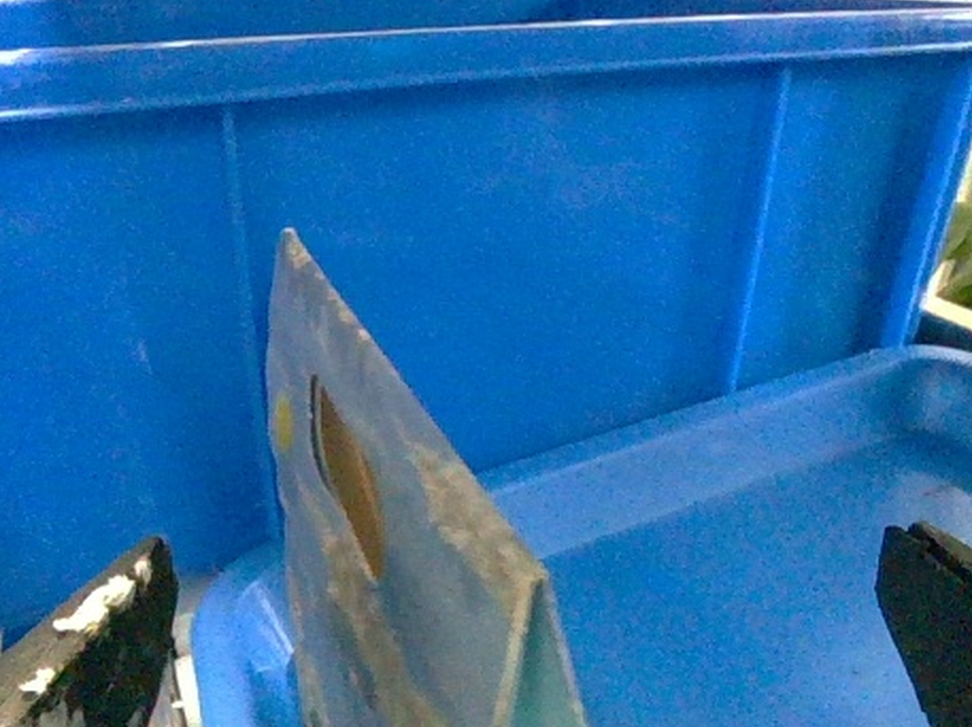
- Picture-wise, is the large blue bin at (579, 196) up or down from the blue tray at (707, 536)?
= up
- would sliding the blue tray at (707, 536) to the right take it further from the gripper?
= Yep.
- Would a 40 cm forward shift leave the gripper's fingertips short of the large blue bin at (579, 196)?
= Nope.
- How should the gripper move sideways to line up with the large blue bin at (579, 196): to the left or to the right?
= right
